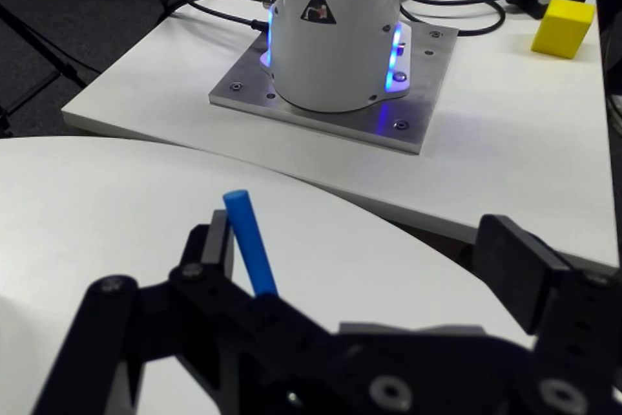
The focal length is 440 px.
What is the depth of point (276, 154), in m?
0.474
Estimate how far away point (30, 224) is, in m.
0.429
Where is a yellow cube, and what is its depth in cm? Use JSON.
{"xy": [567, 18], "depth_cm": 53.5}
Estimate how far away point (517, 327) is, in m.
0.327
